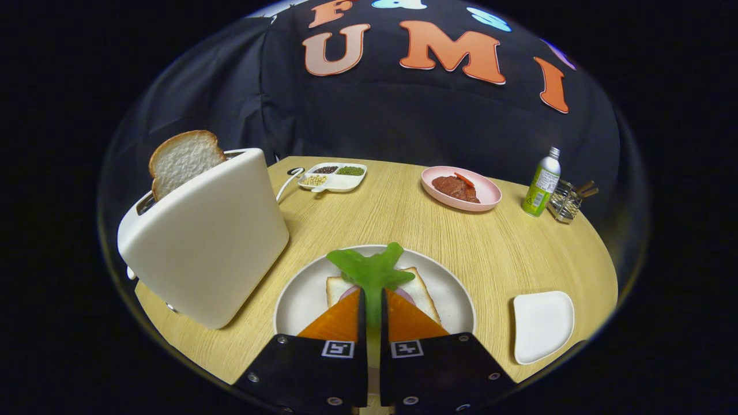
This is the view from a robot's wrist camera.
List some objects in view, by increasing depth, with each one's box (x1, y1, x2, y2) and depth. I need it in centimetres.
1. white round plate: [273, 245, 476, 335], 17.4 cm
2. bread slice: [326, 267, 441, 325], 18.1 cm
3. brown meat: [432, 176, 480, 203], 39.6 cm
4. pink bowl: [421, 166, 502, 212], 42.0 cm
5. white divided tray: [298, 163, 367, 193], 43.2 cm

